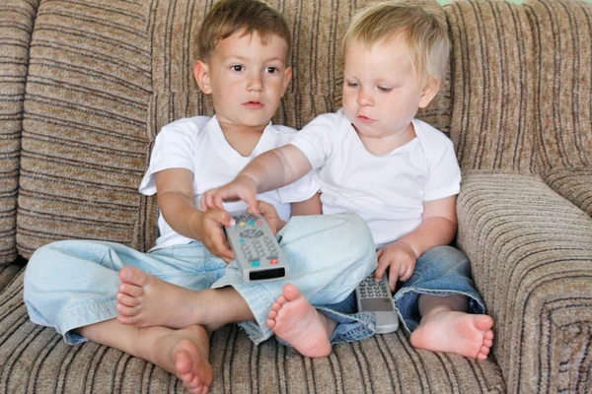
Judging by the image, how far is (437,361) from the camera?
106cm

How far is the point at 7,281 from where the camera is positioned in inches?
56.6

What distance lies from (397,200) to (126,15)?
78 cm

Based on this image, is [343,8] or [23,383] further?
[343,8]

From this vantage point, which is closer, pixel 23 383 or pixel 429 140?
pixel 23 383

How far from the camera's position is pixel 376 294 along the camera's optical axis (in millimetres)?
1237

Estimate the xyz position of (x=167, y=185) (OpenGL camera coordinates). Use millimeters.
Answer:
(-267, 24, -1360)

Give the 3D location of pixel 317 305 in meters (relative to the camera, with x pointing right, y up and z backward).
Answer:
(0.04, -0.19, -1.17)

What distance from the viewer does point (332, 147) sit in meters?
1.45

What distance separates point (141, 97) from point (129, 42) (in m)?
0.14

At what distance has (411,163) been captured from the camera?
143 cm

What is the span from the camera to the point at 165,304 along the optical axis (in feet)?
3.57

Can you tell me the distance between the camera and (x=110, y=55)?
1.54 meters

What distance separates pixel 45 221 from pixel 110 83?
349 mm

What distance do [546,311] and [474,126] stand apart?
0.71 metres

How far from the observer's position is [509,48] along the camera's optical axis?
1599mm

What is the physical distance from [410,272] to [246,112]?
0.49 metres

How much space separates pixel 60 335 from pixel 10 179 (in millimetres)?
504

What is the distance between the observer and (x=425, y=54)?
4.40 feet

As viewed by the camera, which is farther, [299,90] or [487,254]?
[299,90]

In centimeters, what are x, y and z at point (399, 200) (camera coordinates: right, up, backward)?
(22, -1, -143)
